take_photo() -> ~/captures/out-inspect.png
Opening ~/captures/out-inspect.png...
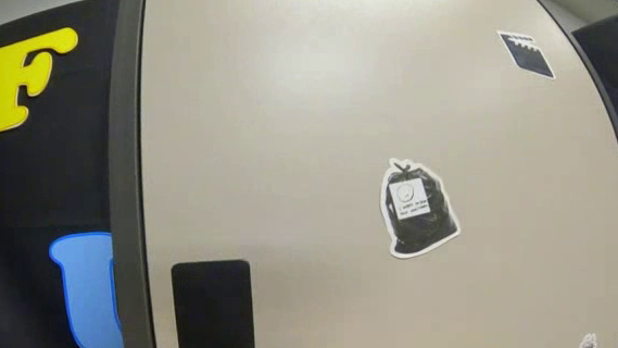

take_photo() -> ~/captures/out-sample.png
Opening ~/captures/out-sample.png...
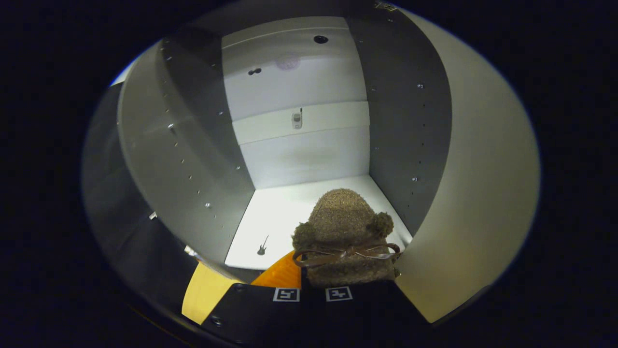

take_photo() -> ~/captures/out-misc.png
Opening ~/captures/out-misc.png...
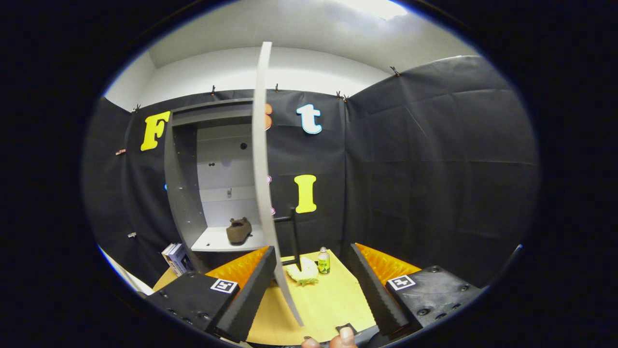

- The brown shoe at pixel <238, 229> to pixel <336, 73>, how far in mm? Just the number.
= 1739
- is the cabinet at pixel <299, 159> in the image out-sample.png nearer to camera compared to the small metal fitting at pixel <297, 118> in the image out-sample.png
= No.
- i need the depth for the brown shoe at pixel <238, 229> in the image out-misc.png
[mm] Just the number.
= 570
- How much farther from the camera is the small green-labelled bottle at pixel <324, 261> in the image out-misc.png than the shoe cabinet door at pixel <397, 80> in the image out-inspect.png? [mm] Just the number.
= 493
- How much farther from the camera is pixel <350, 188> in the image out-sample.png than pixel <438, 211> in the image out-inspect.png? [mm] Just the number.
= 224
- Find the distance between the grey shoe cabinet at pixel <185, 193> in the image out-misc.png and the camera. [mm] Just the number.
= 511
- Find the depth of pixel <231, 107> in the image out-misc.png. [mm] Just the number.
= 497
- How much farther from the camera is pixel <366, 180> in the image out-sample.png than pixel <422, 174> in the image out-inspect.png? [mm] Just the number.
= 244
